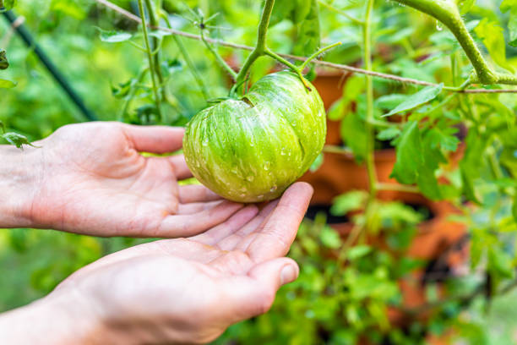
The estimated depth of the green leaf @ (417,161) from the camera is 0.433 metres.
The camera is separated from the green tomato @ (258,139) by 0.385 metres.
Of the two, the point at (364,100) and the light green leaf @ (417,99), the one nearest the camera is the light green leaf @ (417,99).
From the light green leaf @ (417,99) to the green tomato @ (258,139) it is 0.117 metres.
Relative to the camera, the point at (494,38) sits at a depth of 0.404 metres.
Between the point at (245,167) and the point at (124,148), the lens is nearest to the point at (245,167).
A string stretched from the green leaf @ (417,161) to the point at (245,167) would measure 0.146 metres.
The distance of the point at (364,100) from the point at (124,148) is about 0.246 metres.
